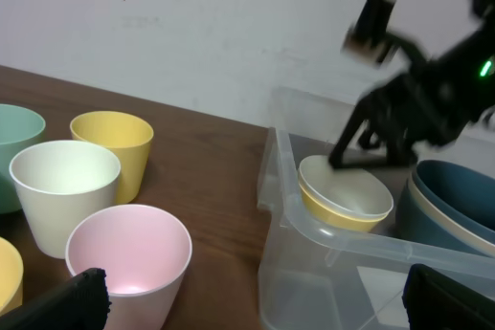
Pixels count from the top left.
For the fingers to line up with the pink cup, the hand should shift 0.09 m to the left.
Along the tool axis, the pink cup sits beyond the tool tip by 0.12 m.
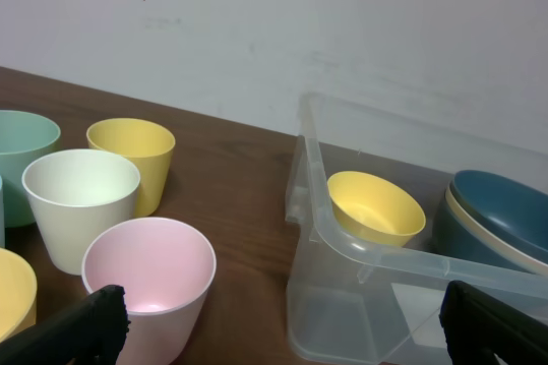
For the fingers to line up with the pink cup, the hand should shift 0.09 m to the left.
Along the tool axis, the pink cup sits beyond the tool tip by 0.12 m.
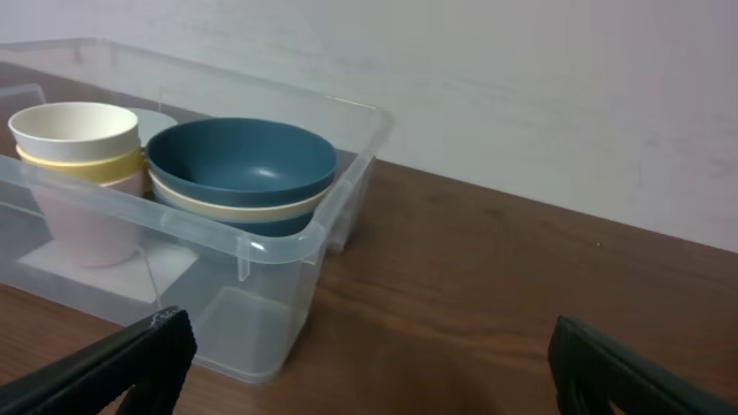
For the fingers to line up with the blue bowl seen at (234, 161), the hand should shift 0.15 m to the left.
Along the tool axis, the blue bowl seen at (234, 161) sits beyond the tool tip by 0.32 m.
